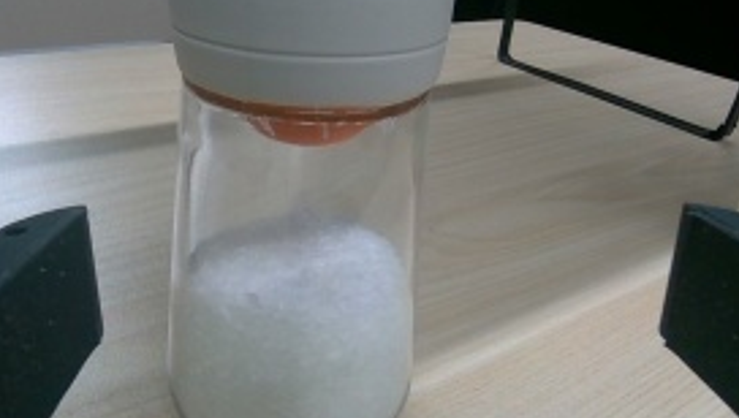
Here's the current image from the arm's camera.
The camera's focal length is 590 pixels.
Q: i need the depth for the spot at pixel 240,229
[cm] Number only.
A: 13.7
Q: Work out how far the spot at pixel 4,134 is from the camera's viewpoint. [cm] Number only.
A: 33.9
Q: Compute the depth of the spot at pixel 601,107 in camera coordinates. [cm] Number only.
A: 49.3
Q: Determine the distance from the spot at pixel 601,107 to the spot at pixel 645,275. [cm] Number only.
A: 25.5
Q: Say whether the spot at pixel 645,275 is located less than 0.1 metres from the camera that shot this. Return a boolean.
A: false
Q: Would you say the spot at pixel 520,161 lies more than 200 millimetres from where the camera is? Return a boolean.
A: true
